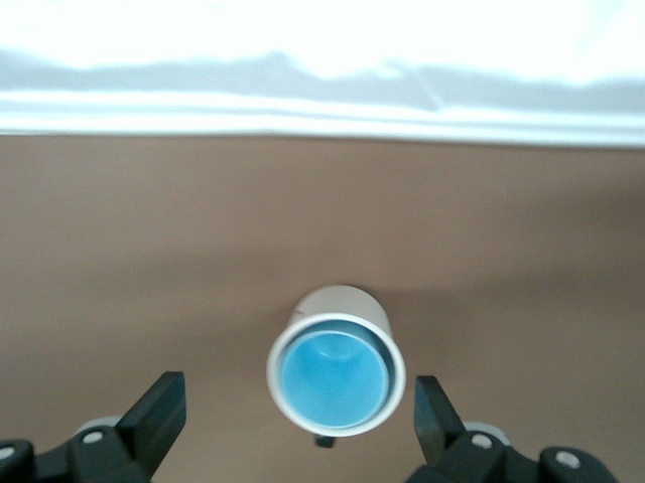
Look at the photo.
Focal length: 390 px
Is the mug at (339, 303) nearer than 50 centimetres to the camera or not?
Yep
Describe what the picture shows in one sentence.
A white cup with a blue interior sits on a brown surface between two black gripper fingers, with bright, shiny white material along the top.
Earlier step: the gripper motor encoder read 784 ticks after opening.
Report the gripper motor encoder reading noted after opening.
784 ticks
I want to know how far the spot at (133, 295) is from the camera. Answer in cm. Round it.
35
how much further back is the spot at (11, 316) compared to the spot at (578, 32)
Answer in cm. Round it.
9
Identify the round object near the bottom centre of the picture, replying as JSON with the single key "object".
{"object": "cup"}
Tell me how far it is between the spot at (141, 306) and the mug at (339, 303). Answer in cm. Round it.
19
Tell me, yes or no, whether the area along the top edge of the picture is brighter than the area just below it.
Yes, the area along the top edge is brighter.
